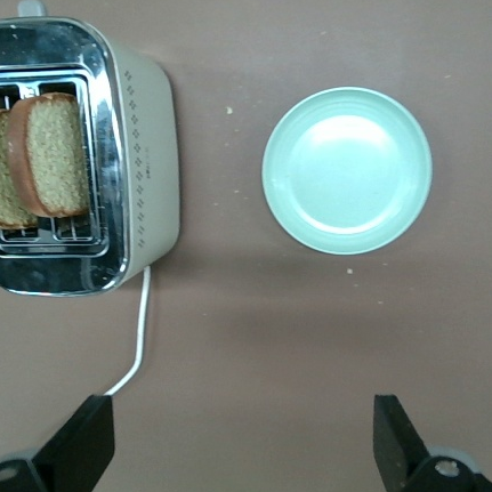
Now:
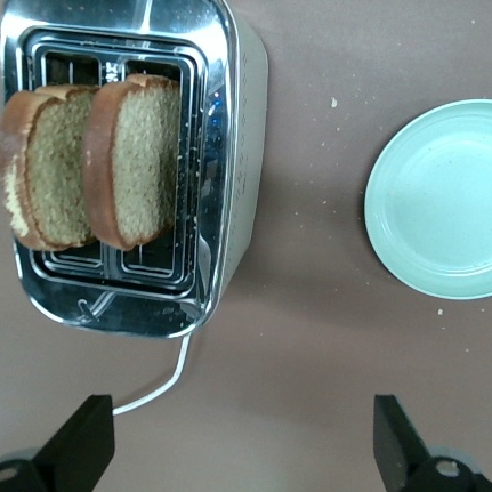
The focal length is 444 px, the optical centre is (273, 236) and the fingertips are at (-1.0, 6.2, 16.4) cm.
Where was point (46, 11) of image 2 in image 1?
out of view
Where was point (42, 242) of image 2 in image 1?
out of view
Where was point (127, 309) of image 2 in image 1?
[62, 272]
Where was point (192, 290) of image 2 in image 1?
[108, 248]
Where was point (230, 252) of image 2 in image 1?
[140, 221]
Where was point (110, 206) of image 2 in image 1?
[29, 179]
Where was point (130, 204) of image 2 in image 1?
[48, 182]
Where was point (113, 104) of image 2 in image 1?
[24, 109]
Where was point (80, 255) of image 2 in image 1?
[24, 236]
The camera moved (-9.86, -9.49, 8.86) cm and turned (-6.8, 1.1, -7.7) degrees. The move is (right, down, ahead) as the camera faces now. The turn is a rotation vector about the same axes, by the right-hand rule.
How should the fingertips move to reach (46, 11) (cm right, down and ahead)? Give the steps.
Same point in image 1: out of view, so can't triangulate
Depth by eye ≈ 26.3 cm
Right of the camera ≈ -13.6 cm
Down from the camera ≈ -13.5 cm
From the fingertips = (right, down, depth) − fingertips = (-13.6, -13.5, 26.3) − (-1.0, 6.2, 16.4) = (-12.6, -19.7, 9.9) cm
Between the fingers? no
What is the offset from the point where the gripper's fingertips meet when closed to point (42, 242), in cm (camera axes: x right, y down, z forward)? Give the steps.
Same point in image 1: out of view, so can't triangulate
Depth by eye ≈ 27.3 cm
Right of the camera = (x − centre x) × depth ÷ focal length = (42 − 273) × 27.3 ÷ 444 = -14.2 cm
Down from the camera = (y − centre y) × depth ÷ focal length = (242 − 236) × 27.3 ÷ 444 = 0.4 cm
From the fingertips = (right, down, depth) − fingertips = (-14.2, 0.4, 27.3) − (-1.0, 6.2, 16.4) = (-13.2, -5.8, 10.9) cm
Between the fingers? no
